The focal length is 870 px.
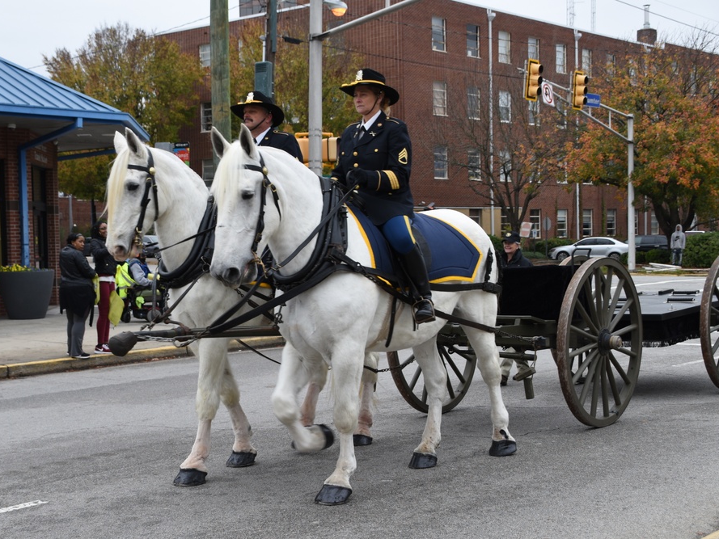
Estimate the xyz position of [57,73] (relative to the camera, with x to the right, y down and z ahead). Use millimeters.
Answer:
(-15444, -9992, 44356)

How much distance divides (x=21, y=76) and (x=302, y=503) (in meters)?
16.6

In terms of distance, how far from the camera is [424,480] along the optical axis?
603 centimetres

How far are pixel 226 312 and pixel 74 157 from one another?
20.2 meters

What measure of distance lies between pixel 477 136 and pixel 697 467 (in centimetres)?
3918

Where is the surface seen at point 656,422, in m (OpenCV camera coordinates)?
(2.63, 1.35, 7.72)

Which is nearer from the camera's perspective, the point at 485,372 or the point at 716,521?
the point at 716,521

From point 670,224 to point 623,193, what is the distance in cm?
269

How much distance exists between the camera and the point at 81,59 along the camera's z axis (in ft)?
147

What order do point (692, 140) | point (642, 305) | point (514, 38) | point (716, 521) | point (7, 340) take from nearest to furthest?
point (716, 521) < point (642, 305) < point (7, 340) < point (692, 140) < point (514, 38)

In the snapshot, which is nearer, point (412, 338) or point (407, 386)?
point (412, 338)

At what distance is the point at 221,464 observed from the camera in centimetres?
661

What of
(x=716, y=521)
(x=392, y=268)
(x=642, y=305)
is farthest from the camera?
(x=642, y=305)

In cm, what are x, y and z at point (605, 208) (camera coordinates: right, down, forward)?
(1613, -403, 5712)

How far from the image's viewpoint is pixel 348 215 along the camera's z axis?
19.3 ft

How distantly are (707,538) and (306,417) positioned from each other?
3.38 metres

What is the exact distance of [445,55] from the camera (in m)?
46.2

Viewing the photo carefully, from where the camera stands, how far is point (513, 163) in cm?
4359

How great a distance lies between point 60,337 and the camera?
15834mm

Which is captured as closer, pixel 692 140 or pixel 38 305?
pixel 38 305

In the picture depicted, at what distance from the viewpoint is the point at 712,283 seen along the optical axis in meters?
8.54

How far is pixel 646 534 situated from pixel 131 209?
3.80 meters

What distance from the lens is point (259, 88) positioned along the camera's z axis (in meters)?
16.4
